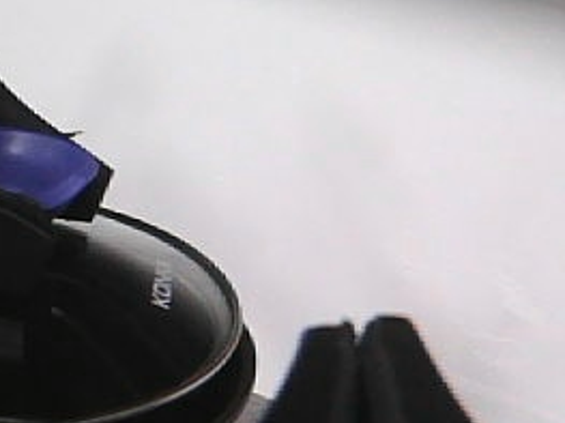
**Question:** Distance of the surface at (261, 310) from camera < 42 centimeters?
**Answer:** Nope

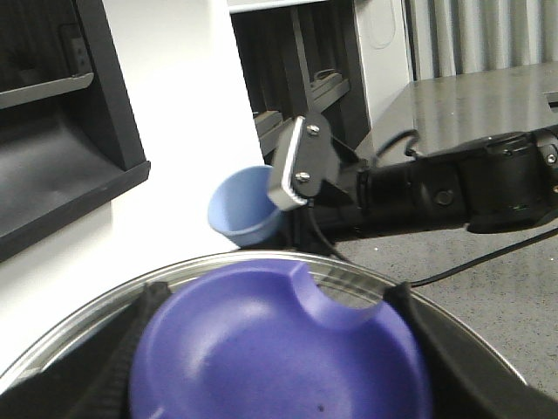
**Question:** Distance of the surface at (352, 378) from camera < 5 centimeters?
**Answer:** Nope

